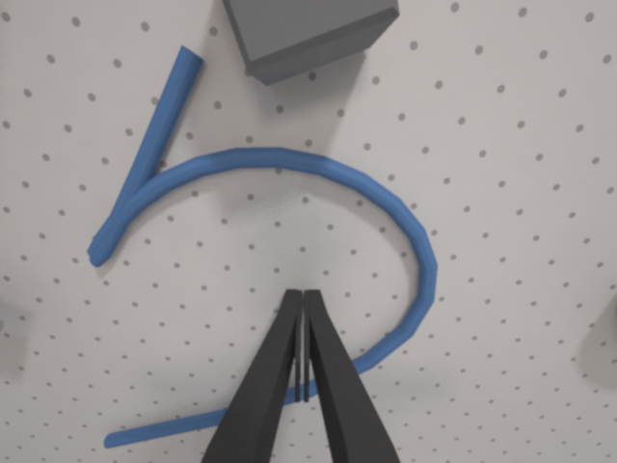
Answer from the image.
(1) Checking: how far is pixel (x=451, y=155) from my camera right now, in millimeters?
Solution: 95mm.
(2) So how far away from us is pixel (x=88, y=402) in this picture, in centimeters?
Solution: 13.9cm.
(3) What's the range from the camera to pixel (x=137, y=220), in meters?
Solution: 0.103m.
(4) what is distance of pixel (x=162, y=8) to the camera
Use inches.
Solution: 3.1in.
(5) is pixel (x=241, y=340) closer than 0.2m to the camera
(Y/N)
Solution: Y.
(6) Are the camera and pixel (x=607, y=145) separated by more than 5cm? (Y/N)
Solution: Y.
